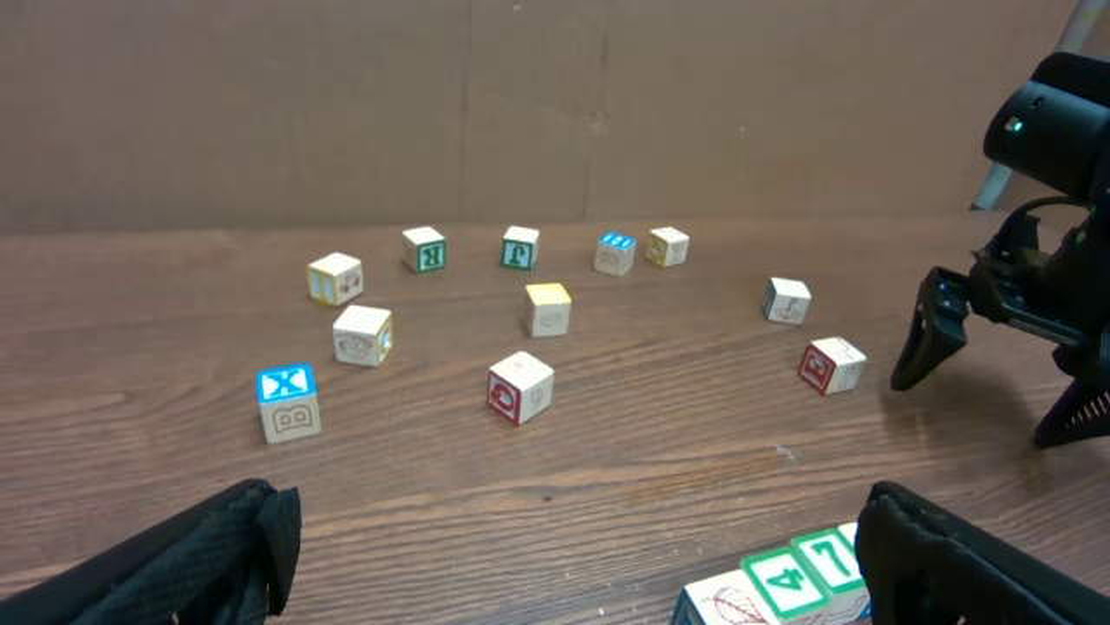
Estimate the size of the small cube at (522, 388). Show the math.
Actual size ≈ 4.4 cm
Edge pixels: (491, 367), (547, 405)
Size in the image = √((547 - 491)² + (405 - 367)²) = 68 px
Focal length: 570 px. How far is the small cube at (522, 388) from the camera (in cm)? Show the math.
Depth = focal length × actual size / size in the image = 570 × 4.4 / 68 = 36.9 cm
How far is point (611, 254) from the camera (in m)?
0.547
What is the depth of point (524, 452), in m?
0.339
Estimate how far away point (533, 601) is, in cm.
25.8
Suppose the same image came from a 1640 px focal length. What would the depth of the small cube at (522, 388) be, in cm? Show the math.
Depth = focal length × actual size / size in the image = 1640 × 4.4 / 68 = 106.1 cm
